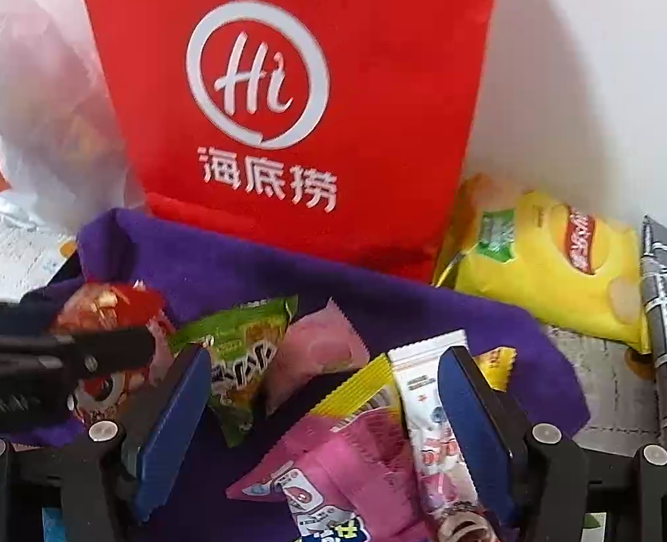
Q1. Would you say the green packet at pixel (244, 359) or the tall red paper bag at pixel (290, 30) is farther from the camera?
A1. The green packet is the more distant one.

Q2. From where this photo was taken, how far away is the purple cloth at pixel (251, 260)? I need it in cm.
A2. Approximately 27.7 centimetres.

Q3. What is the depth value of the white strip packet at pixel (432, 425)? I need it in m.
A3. The depth is 0.142 metres.

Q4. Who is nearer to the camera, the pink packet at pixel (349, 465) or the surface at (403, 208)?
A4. The pink packet at pixel (349, 465), it seems.

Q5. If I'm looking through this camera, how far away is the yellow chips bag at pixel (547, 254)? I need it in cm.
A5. Maybe 25.9 centimetres.

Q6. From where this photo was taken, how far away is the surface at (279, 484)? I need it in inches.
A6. The camera is 6.2 inches from the surface at (279, 484).

